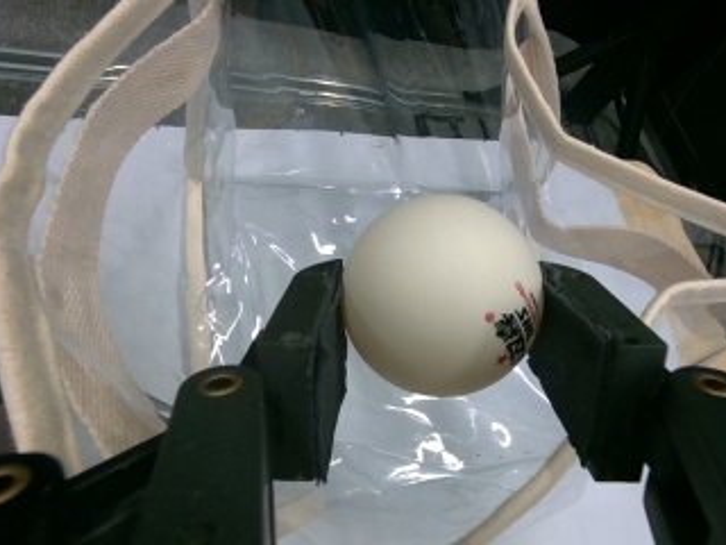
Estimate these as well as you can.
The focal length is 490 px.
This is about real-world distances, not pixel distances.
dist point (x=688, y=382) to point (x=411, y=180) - 12.6in
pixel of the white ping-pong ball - (x=441, y=294)
